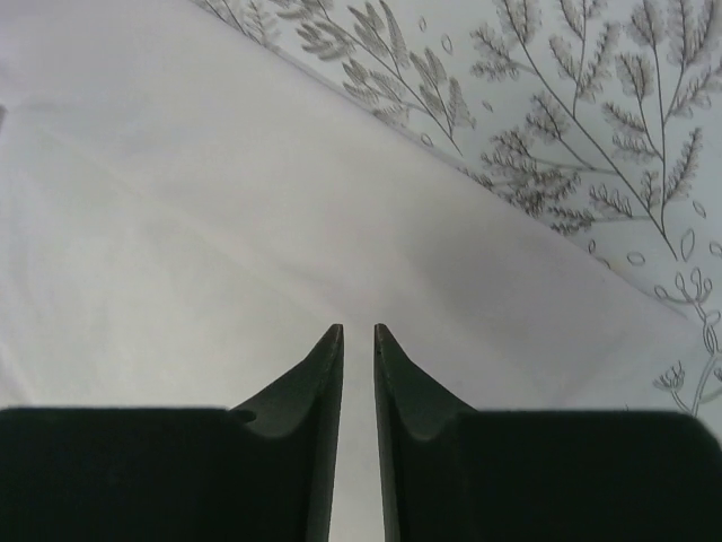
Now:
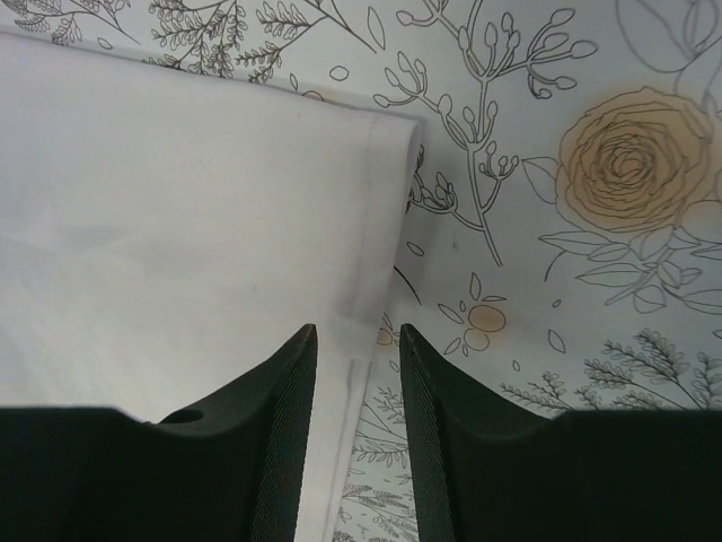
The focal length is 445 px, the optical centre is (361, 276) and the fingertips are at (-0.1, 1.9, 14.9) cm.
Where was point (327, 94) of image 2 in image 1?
[616, 267]
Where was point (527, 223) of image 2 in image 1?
out of view
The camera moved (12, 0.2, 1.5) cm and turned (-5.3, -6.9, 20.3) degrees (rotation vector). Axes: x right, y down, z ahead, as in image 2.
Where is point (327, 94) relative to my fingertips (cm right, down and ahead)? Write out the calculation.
Same point in image 1: (616, 267)
Lens distortion: small
Without the rotation = (616, 267) rotated by (5.3, 6.9, -20.3) degrees = (668, 117)
Parallax in x = 668 - 327 = 341 px
Pixels from centre = 668 - 361 = 307 px
Depth = (focal length × move right - pixels from centre × move ahead) / parallax = (445 × 12 - 307 × 1.5) / 341 = (5340 - 460.5) / 341 = 4879.5 / 341 = 14.3 cm
Right of the camera = (x - centre x) × depth / focal length = (327 - 361) × 14.3 / 445 = -1.1 cm
Down from the camera = (y - centre y) × depth / focal length = (94 - 276) × 14.3 / 445 = -5.8 cm
From the fingertips = (right, down, depth) - fingertips = (-1.1, -5.8, 14.3) - (-0.1, 1.9, 14.9) = (-1.0, -7.7, -0.6) cm
Would closing now pinch that exact spot? no
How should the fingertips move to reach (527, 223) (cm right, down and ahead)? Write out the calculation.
Same point in image 1: out of view, so can't triangulate
Depth ≈ 13.7 cm
Right of the camera = (x - centre x) × depth / focal length = (527 - 361) × 13.7 / 445 = 5.1 cm
Down from the camera = (y - centre y) × depth / focal length = (223 - 276) × 13.7 / 445 = -1.6 cm
From the fingertips = (right, down, depth) - fingertips = (5.1, -1.6, 13.7) - (-0.1, 1.9, 14.9) = (5.2, -3.5, -1.2) cm
Would closing now pinch that exact spot? no
